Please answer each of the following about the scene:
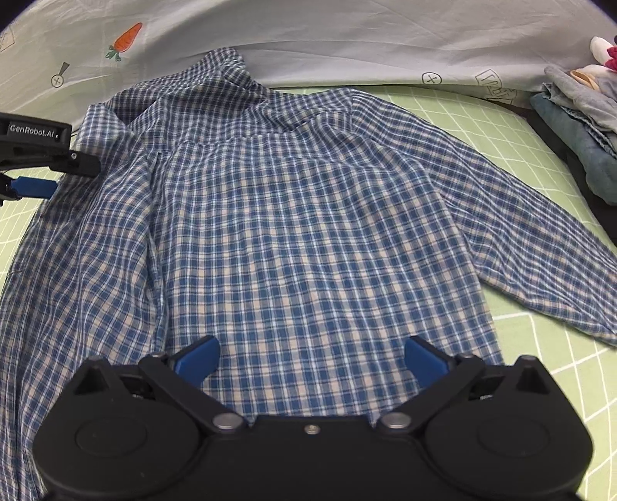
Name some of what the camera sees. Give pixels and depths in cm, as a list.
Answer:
- green grid sheet (540, 347): 14.8 cm
- checked shirt (309, 231): 19.1 cm

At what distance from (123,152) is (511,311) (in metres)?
0.34

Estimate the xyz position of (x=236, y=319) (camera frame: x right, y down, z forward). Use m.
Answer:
(-0.045, 0.029, 0.158)

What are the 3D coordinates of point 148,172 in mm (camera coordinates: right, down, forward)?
(-141, -81, 203)

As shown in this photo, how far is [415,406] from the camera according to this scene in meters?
0.06

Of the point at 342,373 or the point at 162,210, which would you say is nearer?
the point at 342,373

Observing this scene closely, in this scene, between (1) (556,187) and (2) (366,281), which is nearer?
(2) (366,281)

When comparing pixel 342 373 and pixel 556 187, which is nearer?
pixel 342 373

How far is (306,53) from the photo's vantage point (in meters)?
0.32

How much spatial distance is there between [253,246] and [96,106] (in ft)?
0.80

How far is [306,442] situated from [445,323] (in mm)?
132

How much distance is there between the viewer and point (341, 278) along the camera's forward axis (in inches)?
6.82

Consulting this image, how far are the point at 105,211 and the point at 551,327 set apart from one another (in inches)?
13.40

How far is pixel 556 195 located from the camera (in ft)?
0.77

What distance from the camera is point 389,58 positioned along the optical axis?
30.8 centimetres

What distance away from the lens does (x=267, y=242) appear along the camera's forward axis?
18.5cm

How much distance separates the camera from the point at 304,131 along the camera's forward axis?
251 mm

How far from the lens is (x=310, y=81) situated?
32.1 cm
